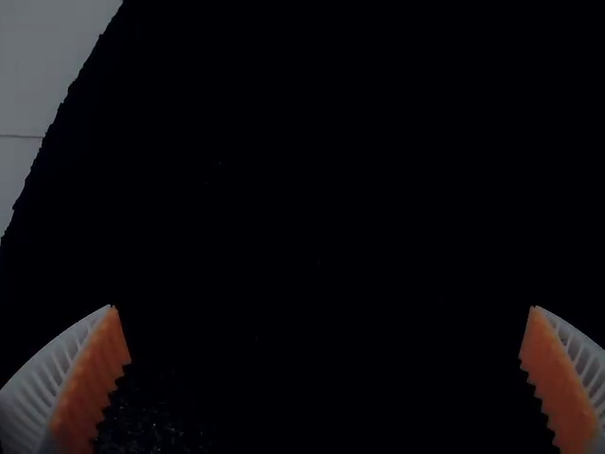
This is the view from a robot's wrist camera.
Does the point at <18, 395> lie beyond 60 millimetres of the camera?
Yes.

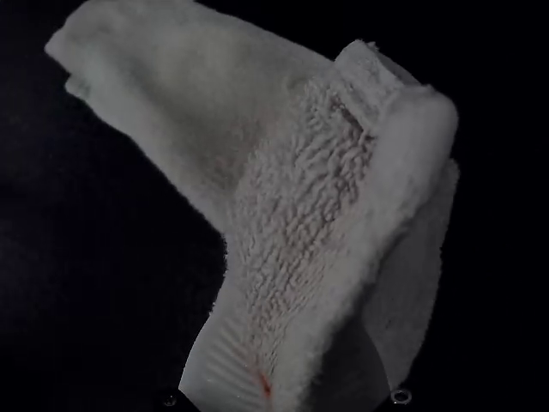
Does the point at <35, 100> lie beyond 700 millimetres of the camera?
No.

